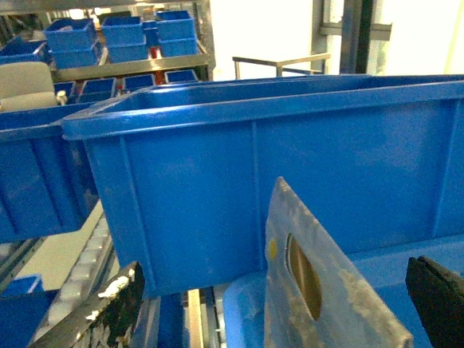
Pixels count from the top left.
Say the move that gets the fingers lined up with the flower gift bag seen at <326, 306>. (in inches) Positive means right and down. (0.6, 0.6)
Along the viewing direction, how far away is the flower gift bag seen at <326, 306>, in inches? 4.1
